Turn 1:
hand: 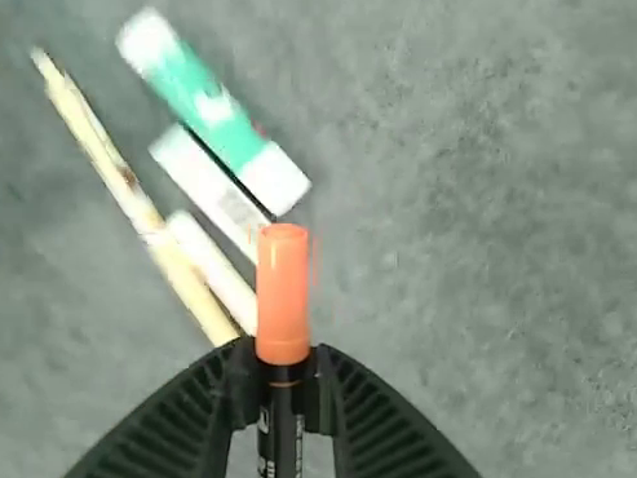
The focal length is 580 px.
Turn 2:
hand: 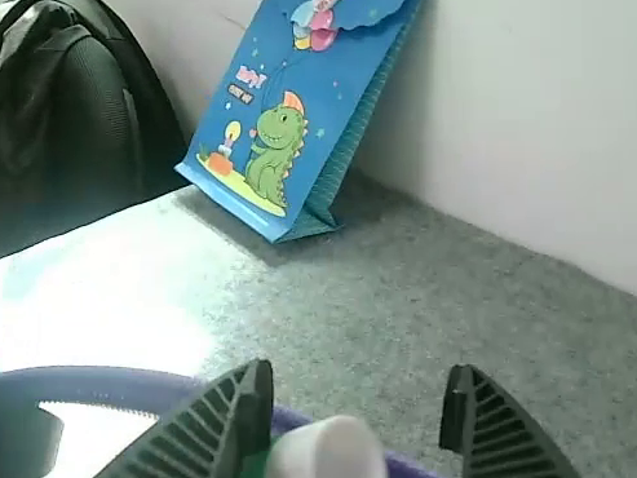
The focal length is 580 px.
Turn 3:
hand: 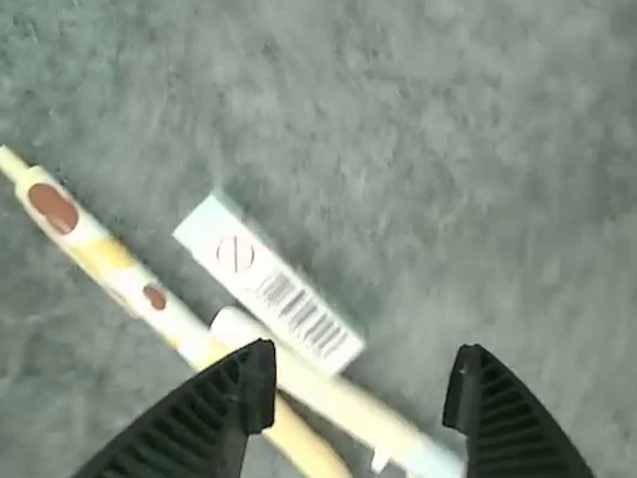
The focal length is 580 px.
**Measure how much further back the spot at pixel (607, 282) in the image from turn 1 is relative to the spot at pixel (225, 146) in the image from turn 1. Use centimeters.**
Approximately 4.3 centimeters

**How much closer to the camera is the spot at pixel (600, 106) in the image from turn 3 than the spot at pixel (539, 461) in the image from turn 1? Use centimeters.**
10.4 centimeters

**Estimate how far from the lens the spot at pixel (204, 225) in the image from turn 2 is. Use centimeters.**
Approximately 58.4 centimeters

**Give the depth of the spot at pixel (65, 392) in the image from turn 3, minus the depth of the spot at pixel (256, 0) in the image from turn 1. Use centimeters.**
-4.4 centimeters

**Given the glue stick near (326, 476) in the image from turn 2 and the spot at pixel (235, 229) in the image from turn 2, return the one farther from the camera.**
The spot at pixel (235, 229) in the image from turn 2

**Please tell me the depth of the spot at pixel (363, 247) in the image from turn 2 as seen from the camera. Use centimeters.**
Approximately 53.3 centimeters

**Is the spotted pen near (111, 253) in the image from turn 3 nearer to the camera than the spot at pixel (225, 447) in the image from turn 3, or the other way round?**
The spot at pixel (225, 447) in the image from turn 3

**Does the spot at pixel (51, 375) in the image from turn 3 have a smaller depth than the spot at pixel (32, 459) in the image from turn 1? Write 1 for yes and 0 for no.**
1

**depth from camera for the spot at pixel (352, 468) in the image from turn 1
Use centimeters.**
Approximately 9.4 centimeters

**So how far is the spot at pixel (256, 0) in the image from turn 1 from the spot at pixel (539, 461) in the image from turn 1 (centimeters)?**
Approximately 23.9 centimeters

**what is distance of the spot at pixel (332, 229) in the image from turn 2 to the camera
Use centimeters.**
Approximately 55.2 centimeters

